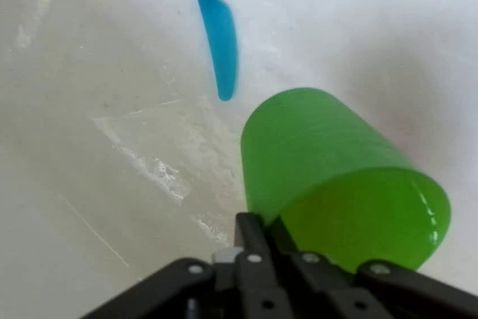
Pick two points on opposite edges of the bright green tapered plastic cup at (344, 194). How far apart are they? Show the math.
Actual size ≈ 10.0 cm
Endpoints: (248, 119), (425, 259)
Size in the image = √((425 − 248)² + (259 − 119)²) = 226 px
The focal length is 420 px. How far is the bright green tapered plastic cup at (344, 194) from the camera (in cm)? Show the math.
Distance = focal length × actual size ÷ size in the image = 420 × 10.0 ÷ 226 = 18.6 cm
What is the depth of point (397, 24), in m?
0.291
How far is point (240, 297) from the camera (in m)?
0.102
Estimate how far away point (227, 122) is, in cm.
34.4
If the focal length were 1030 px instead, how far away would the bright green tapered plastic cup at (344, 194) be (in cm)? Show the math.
Distance = focal length × actual size ÷ size in the image = 1030 × 10.0 ÷ 226 = 45.6 cm
